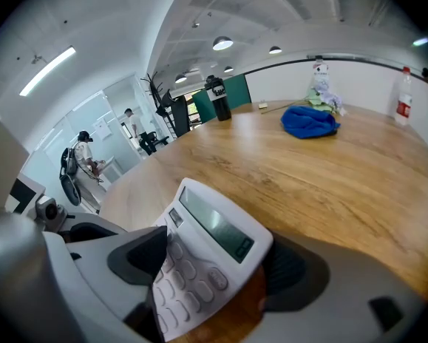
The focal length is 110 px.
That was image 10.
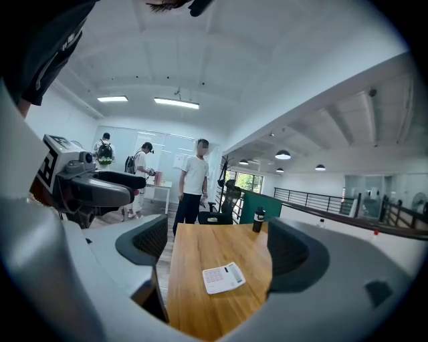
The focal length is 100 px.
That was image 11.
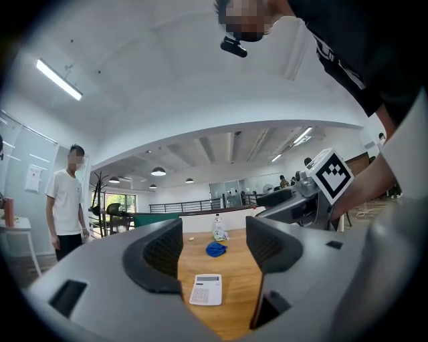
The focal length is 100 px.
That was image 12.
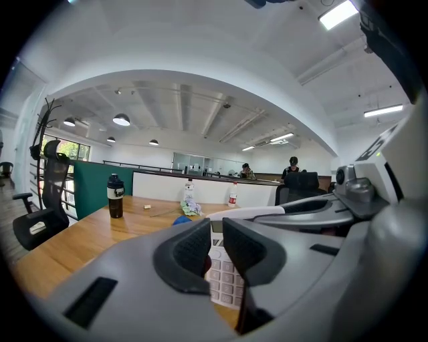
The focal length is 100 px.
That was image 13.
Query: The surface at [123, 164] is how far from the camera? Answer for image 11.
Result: 276.0 centimeters
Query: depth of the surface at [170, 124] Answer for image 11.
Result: 325.1 centimeters
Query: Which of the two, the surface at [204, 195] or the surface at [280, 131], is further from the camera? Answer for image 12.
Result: the surface at [204, 195]
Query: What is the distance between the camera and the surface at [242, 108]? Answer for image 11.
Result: 267.5 centimeters
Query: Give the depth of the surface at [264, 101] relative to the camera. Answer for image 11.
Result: 159.9 centimeters
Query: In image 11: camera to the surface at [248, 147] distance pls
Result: 558.9 centimeters
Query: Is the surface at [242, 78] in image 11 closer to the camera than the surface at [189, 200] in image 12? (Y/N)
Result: Y
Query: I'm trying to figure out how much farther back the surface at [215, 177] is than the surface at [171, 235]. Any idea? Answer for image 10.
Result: 8.2 centimeters
